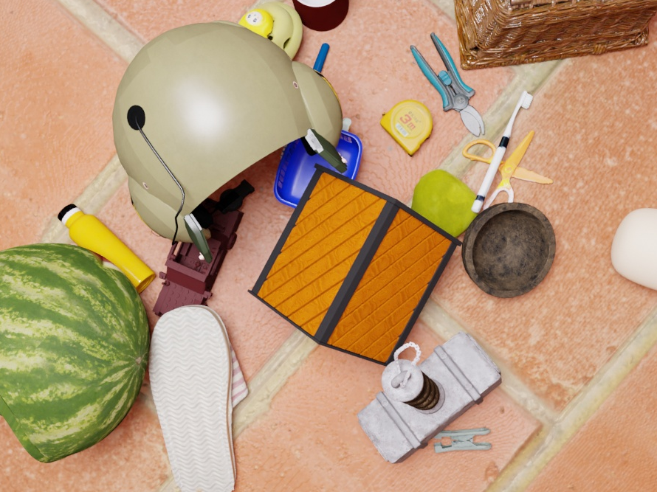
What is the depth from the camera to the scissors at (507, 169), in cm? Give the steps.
Edges: (465, 157), (534, 131)
Physical size across the view ≈ 9.7 cm
Size in the image = √((534 - 465)² + (157 - 131)²) = 74 px
Focal length ≈ 680 px
Depth = focal length · physical size / size in the image = 680 · 9.7 / 74 = 89.1 cm
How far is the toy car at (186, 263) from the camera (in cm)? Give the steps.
Edges: (214, 209), (169, 311)
Physical size across the view ≈ 14.4 cm
Size in the image = √((214 - 169)² + (311 - 209)²) = 111 px
Depth = focal length · physical size / size in the image = 680 · 14.4 / 111 = 88.2 cm
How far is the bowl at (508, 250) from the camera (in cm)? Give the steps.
Edges: (508, 202), (508, 297)
Physical size across the view ≈ 12.2 cm
Size in the image = 297 - 202 = 95 px
Depth = focal length · physical size / size in the image = 680 · 12.2 / 95 = 87.3 cm
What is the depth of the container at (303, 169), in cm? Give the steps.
Edges: (273, 187), (362, 144)
Physical size across the view ≈ 12.8 cm
Size in the image = √((362 - 273)² + (187 - 144)²) = 99 px
Depth = focal length · physical size / size in the image = 680 · 12.8 / 99 = 87.9 cm
